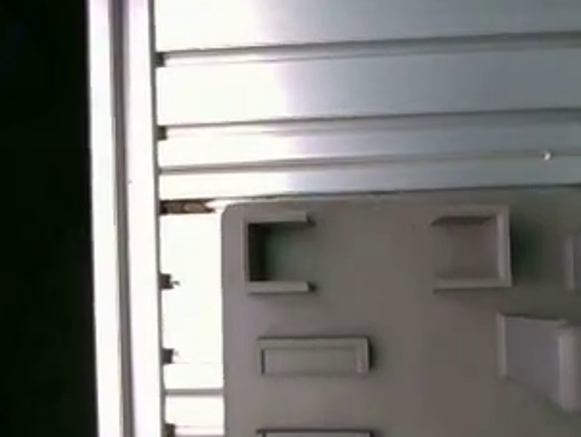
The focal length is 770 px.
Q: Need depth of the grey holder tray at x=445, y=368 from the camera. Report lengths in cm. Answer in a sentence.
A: The grey holder tray at x=445, y=368 appears at a camera distance of 38.4 centimetres.
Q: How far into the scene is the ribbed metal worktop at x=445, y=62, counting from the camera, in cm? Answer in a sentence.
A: Measured from the camera, the ribbed metal worktop at x=445, y=62 is 40.6 centimetres away.
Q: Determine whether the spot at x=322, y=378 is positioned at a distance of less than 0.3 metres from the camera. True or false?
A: false
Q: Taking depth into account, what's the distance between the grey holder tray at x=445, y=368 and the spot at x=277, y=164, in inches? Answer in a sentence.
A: The grey holder tray at x=445, y=368 and the spot at x=277, y=164 sit about 5.4 inches from each other.
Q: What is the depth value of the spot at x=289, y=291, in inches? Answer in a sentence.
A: The spot at x=289, y=291 has a depth from the camera of 14.1 inches.
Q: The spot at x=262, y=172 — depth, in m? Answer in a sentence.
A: Measured from the camera, the spot at x=262, y=172 is 0.409 metres away.
